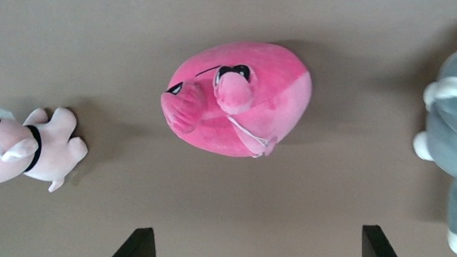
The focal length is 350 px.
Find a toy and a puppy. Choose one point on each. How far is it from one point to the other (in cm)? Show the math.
Toy: pixel (238, 110), depth ≈ 34.1 cm
Puppy: pixel (28, 150), depth ≈ 47.7 cm
Gap in the image plane ≈ 31.2 cm
Depth gap = 47.7 - 34.1 = 13.6 cm
Total distance = √(gap in the image plane² + depth gap²) = √(31.2² + 13.6²) = 34.0 cm
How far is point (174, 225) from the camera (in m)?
0.615
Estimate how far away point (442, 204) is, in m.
0.515
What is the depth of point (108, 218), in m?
0.641
